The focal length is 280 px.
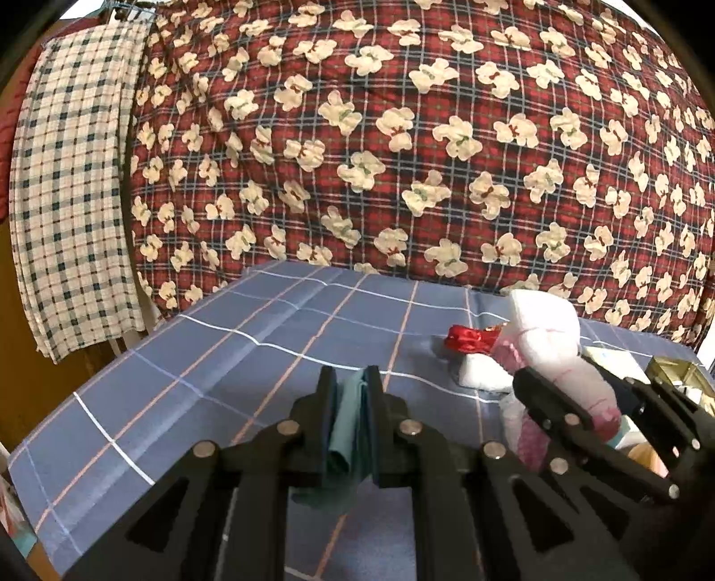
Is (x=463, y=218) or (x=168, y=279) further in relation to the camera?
(x=168, y=279)

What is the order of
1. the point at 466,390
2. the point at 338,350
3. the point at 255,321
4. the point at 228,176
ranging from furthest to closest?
1. the point at 228,176
2. the point at 255,321
3. the point at 338,350
4. the point at 466,390

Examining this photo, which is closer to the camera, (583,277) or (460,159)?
(460,159)

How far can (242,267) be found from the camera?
58.0 centimetres

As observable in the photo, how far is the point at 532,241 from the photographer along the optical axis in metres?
0.375

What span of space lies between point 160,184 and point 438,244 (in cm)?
66.5

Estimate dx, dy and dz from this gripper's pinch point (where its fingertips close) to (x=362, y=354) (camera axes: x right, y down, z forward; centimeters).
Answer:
(1.3, 1.5, 14.7)

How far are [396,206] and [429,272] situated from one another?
0.132m

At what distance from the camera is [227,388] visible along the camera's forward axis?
0.216 m

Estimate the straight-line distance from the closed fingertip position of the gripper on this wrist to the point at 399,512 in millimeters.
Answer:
98

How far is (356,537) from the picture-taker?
11.6cm

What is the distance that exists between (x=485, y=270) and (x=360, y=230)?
0.750ft

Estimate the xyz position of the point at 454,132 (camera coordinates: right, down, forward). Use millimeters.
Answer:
(158, -260, 330)

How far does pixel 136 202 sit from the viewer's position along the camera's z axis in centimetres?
52.8

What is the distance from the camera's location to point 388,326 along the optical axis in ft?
1.092

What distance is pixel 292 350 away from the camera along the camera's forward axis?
275 mm

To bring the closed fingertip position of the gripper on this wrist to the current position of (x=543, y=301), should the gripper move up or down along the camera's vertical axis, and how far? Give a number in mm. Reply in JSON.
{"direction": "up", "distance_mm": 37}

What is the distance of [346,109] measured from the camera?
35.7cm

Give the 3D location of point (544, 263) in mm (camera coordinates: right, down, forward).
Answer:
(341, -74, 386)

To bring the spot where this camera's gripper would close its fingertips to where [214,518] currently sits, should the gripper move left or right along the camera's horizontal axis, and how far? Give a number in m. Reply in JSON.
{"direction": "left", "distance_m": 0.034}

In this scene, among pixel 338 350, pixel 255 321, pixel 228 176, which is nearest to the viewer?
pixel 338 350

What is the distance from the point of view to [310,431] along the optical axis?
7.7 cm

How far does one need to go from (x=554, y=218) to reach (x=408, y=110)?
29.7 cm

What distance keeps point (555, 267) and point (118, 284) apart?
3.380 feet

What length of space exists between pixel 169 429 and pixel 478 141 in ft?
1.665

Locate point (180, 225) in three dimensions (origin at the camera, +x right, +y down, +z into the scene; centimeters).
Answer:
(-42.0, -19.9, 56.3)

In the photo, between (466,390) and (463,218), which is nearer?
(466,390)
